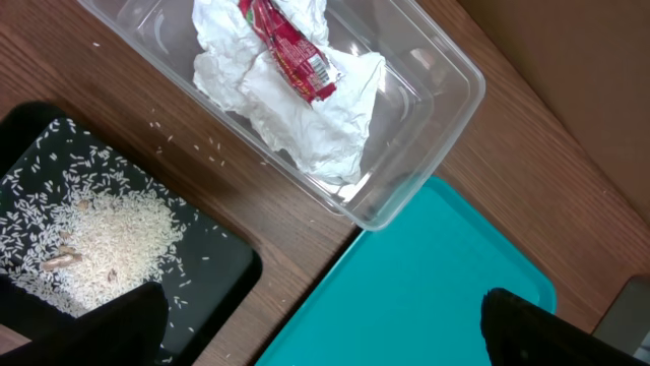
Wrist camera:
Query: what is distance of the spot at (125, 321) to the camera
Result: Roughly 7.6 centimeters.
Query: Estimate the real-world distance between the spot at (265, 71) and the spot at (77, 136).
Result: Roughly 20.1 centimeters.
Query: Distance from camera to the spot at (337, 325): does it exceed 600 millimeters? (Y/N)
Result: N.
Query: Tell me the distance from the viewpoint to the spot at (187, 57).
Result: Roughly 34.5 centimeters.
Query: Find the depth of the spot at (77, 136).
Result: Roughly 33.0 centimeters.
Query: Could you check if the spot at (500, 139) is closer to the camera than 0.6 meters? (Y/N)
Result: Y.
